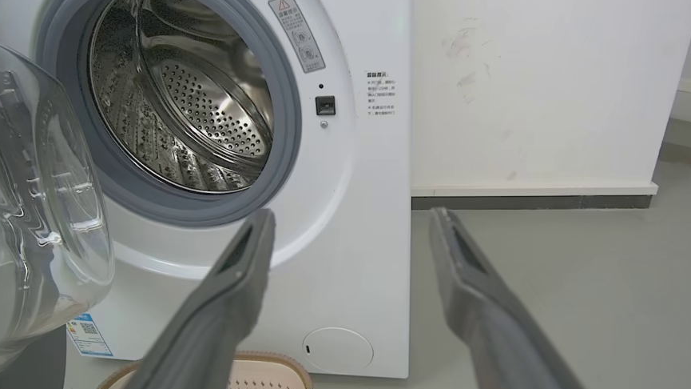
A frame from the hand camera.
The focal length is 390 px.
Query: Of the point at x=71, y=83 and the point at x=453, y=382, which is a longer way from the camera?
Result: Probably the point at x=453, y=382.
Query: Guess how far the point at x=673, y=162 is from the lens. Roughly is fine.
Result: 1324 mm from the camera.
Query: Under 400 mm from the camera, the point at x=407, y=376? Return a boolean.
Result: false
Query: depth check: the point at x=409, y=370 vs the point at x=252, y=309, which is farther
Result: The point at x=409, y=370 is deeper.
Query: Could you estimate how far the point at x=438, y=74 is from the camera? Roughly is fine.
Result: Close to 984 mm.
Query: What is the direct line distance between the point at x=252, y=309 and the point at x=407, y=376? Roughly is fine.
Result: Roughly 633 mm in a straight line.
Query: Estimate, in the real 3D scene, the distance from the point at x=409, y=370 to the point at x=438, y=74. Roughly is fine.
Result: Best guess: 680 mm.
